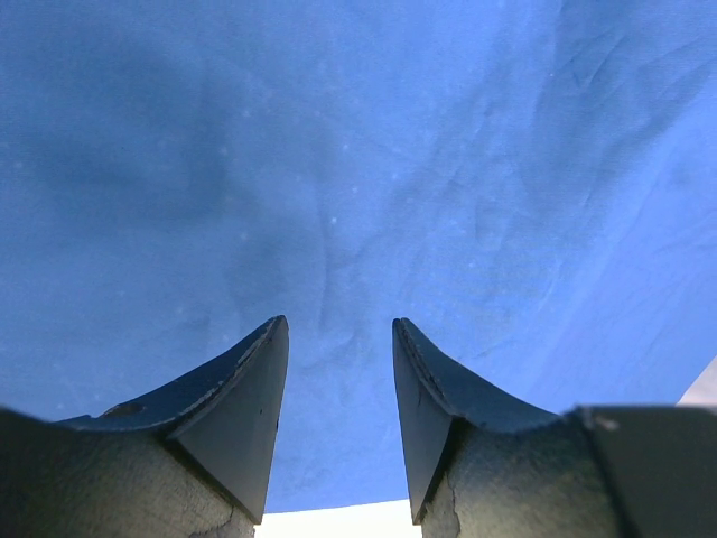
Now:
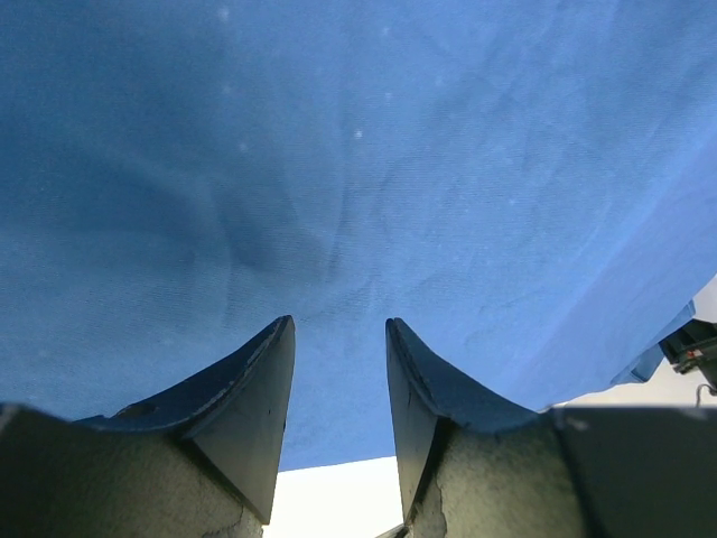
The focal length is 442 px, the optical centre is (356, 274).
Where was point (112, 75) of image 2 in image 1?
[146, 196]
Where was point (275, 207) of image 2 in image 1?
[269, 280]
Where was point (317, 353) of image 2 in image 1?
[315, 400]
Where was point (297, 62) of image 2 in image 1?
[277, 174]
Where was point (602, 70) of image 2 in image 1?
[531, 155]
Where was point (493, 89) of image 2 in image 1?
[440, 177]
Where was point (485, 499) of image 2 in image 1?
on the gripper
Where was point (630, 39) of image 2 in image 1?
[549, 131]
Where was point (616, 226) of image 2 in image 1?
[571, 281]
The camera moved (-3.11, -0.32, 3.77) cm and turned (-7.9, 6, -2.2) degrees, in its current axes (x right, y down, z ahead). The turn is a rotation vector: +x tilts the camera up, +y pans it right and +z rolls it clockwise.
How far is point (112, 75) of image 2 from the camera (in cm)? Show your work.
Same point in image 1: (146, 196)
Lens distortion: small
With the camera's turn undone = (146, 196) rotated by (7.9, -6, 2.2) degrees = (81, 114)
Parallax in y = 114 - 75 = 39 px
Pixels from centre = 114 - 274 = -160 px
Depth = (focal length * move down - pixels from centre * move ahead) / parallax = (442 * (-0.32) - (-160) * 3.77) / 39 = (-141.44 - (-603.2)) / 39 = 461.76 / 39 = 11.8 cm
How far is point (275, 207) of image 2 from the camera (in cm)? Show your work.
Same point in image 1: (269, 280)
Lens distortion: small
With the camera's turn undone = (269, 280) rotated by (7.9, -6, 2.2) degrees = (220, 214)
Parallax in x = 220 - 275 = -55 px
Pixels from centre = 220 - 356 = -136 px
Depth = (focal length * move right - pixels from centre * move ahead) / parallax = (442 * (-3.11) - (-136) * 3.77) / (-55) = (-1374.62 - (-512.72)) / (-55) = -861.9 / (-55) = 15.7 cm
